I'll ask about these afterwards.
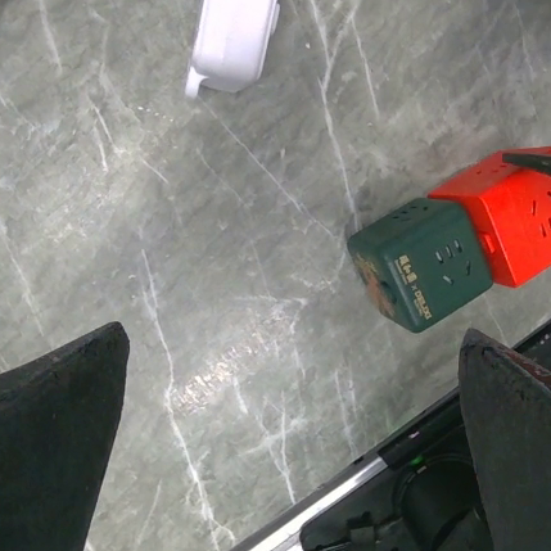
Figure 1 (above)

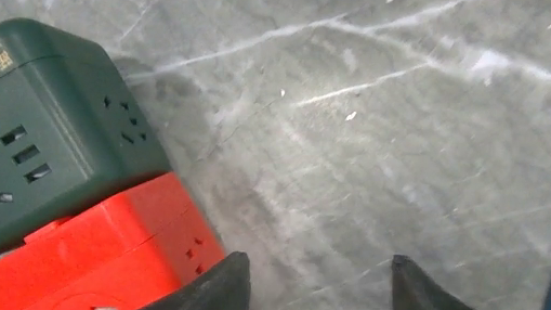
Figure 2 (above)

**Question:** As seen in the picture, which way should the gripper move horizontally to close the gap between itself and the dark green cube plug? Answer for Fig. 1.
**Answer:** right

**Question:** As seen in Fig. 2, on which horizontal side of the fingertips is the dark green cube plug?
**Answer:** left

